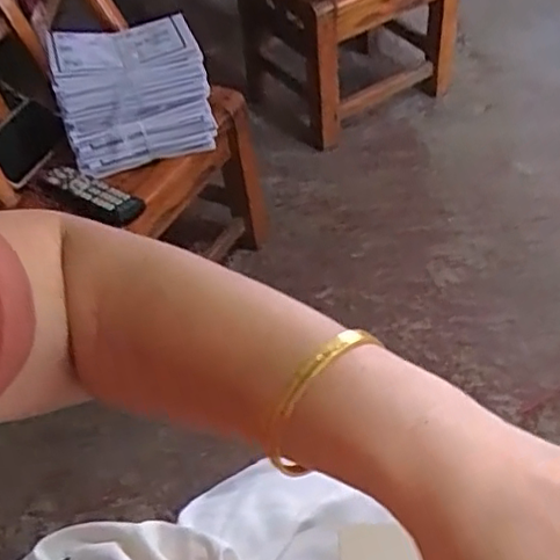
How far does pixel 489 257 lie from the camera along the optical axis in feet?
4.47

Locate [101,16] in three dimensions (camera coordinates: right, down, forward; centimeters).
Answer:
(-29.7, -44.0, 129.6)

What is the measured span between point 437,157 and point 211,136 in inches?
27.09

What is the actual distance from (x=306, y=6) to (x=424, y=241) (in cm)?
49.4

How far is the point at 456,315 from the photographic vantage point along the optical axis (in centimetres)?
129.8

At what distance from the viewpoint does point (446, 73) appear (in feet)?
5.37

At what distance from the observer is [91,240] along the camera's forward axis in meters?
0.33

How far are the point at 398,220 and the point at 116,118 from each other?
2.098 feet

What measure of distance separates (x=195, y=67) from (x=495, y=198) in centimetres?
75.7

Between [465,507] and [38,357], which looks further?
[38,357]

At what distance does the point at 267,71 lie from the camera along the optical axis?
1.57m

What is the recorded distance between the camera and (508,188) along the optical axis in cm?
150.7

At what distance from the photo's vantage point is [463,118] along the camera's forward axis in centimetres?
163.7

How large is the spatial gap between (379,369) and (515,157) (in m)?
1.46

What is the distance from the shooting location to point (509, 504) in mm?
199

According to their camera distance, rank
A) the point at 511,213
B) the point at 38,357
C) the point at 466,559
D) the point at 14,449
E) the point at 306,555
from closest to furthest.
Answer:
the point at 466,559 → the point at 38,357 → the point at 306,555 → the point at 14,449 → the point at 511,213

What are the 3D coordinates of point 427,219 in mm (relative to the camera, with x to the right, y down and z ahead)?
(308, -123, 1453)

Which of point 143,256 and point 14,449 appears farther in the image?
point 14,449

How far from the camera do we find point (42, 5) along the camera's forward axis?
136.2cm

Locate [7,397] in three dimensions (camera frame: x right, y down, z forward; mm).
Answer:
(-124, 55, 330)

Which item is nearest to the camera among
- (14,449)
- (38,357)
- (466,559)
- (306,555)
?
(466,559)

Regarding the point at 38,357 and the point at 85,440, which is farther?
the point at 85,440

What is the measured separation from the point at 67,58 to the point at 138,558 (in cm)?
68.6
